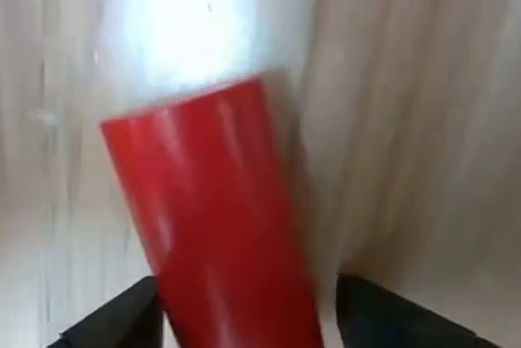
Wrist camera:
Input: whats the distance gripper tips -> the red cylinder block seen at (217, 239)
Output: approximately 1.2 inches
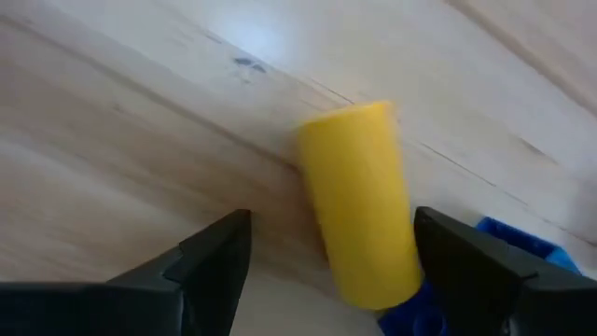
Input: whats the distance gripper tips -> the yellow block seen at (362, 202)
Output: approximately 0.9 inches
